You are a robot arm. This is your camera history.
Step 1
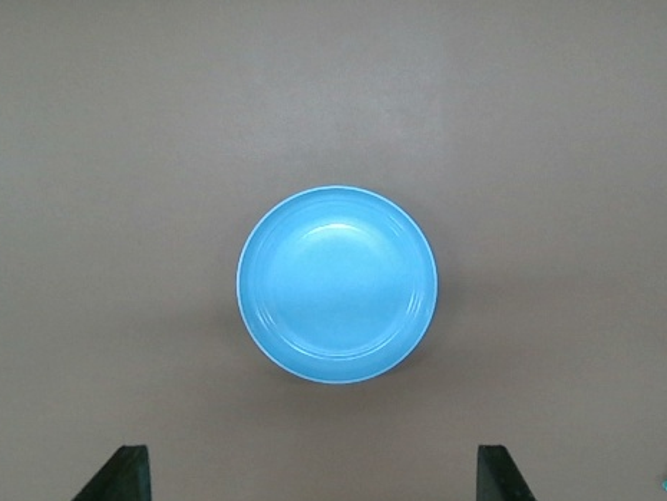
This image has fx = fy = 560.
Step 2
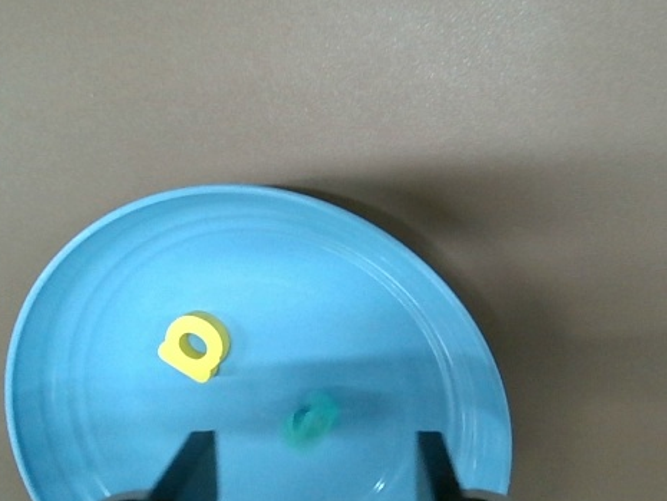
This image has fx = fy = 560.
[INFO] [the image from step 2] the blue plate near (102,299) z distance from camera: 22 cm
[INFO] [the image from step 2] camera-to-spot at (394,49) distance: 19 cm
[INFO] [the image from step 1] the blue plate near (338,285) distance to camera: 57 cm
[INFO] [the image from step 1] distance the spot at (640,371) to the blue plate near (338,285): 33 cm
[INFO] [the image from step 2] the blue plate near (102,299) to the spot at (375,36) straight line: 14 cm
